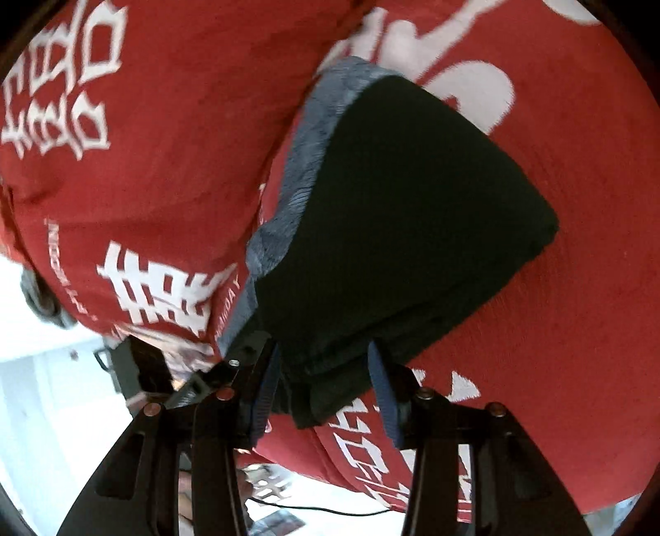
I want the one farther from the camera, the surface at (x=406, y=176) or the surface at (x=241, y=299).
the surface at (x=241, y=299)
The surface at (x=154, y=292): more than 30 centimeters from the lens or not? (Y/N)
Y
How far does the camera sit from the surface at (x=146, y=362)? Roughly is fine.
15 centimeters
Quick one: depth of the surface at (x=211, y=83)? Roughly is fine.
16 centimeters
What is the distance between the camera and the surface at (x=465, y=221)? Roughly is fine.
11 centimeters
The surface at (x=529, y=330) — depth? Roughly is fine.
10 centimeters
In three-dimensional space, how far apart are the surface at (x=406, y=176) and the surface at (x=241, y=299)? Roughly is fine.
32 centimeters
